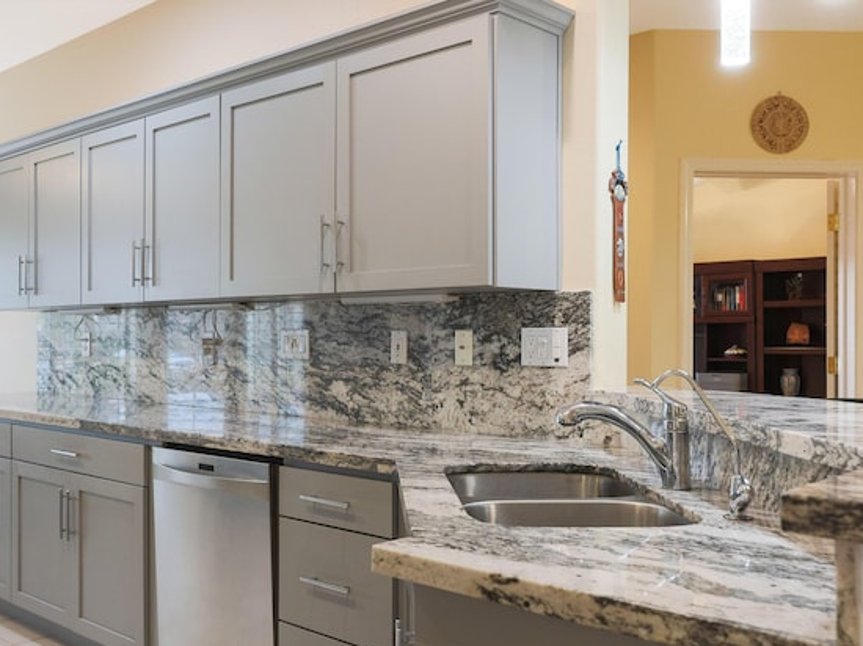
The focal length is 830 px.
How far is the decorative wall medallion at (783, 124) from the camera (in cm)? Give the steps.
Endpoints: (779, 93), (779, 155)
Actual size: about 31.0 cm
Apparent size = 155 - 93 = 62 px
Depth = focal length * actual size / apparent size = 830 * 31.0 / 62 = 415.0 cm
